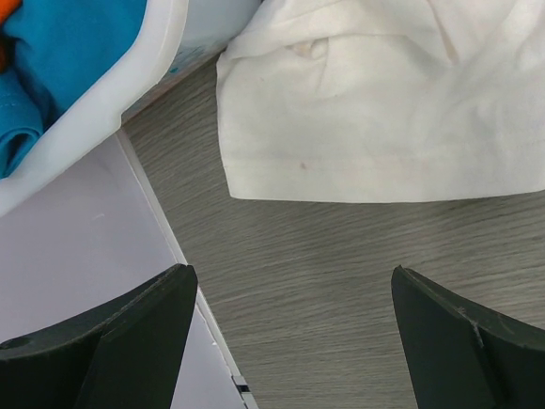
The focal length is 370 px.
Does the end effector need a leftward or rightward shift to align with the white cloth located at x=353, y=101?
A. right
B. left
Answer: A
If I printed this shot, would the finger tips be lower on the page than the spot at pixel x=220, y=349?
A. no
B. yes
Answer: A
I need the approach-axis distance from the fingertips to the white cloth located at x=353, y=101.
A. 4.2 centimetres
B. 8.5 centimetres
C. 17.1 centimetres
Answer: B
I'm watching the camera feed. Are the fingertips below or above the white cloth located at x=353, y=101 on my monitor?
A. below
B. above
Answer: A
